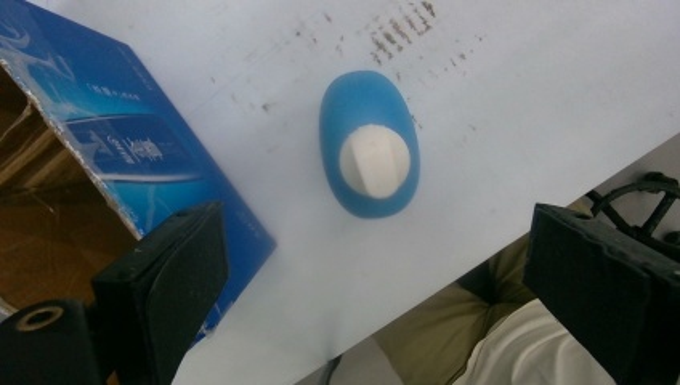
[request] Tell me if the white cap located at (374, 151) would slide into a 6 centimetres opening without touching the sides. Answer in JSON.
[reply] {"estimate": true}
